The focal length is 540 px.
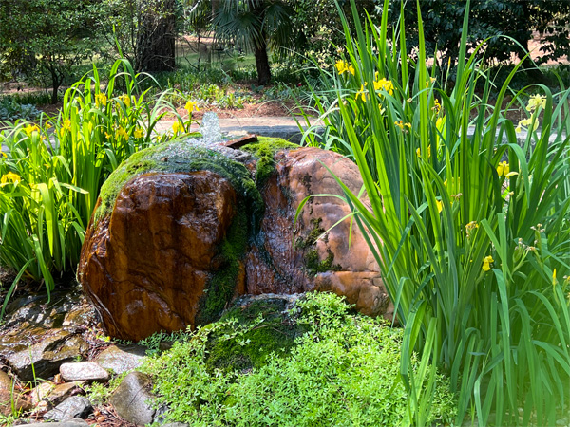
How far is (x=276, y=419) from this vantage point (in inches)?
86.7

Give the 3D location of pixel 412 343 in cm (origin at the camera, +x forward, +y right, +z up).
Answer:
(205, 48, -49)

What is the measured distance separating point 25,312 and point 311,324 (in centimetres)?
204

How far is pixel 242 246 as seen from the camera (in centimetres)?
311

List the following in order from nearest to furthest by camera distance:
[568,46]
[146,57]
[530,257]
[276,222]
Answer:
1. [530,257]
2. [276,222]
3. [568,46]
4. [146,57]

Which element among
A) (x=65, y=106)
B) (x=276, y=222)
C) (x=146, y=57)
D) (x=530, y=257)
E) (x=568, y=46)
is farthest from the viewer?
(x=146, y=57)

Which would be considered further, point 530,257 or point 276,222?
point 276,222

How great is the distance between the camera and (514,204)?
77.8 inches

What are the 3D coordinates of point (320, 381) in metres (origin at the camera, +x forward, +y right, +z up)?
(2.34, 0.15, -0.72)

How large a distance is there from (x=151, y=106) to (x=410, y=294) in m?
9.52

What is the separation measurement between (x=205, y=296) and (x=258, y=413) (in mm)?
907

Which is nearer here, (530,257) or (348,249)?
(530,257)

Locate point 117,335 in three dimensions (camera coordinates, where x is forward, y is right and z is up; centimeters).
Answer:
(321, -99, -72)

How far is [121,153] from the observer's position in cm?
400

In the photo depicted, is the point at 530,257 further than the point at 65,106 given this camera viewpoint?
No

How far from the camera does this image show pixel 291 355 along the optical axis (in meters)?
2.54

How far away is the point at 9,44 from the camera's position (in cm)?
1048

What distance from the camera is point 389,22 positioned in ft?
31.6

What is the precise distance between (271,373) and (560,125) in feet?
5.41

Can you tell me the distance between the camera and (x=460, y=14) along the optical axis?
8695 millimetres

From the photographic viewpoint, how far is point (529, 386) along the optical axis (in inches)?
85.1

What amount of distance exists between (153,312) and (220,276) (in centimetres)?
46

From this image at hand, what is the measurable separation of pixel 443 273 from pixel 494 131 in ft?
1.76
